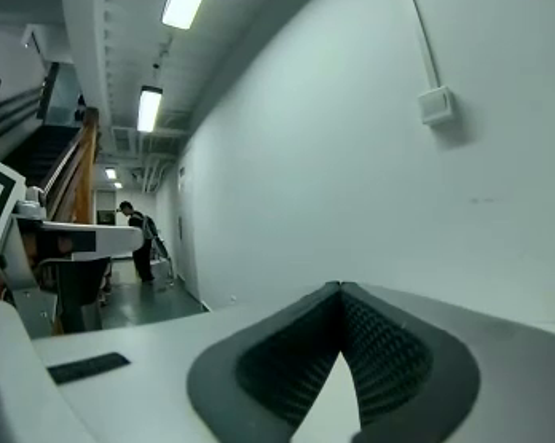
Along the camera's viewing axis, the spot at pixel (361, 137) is 78 centimetres out.
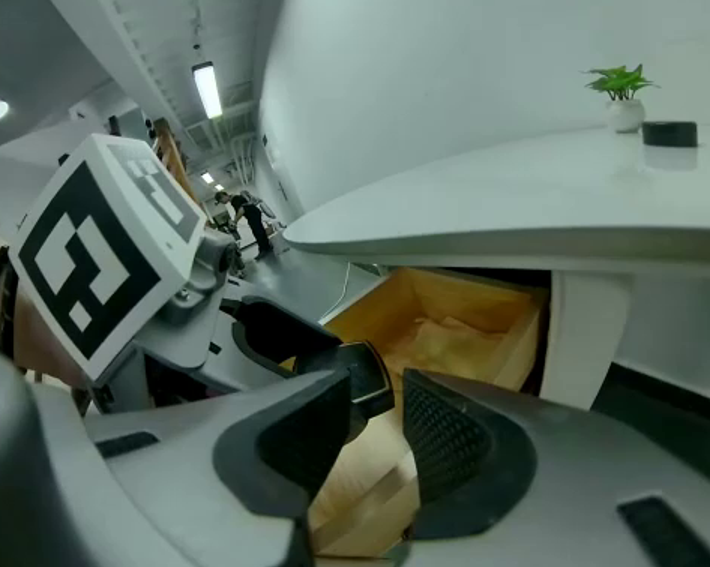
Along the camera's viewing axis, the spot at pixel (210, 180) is 438 centimetres out.
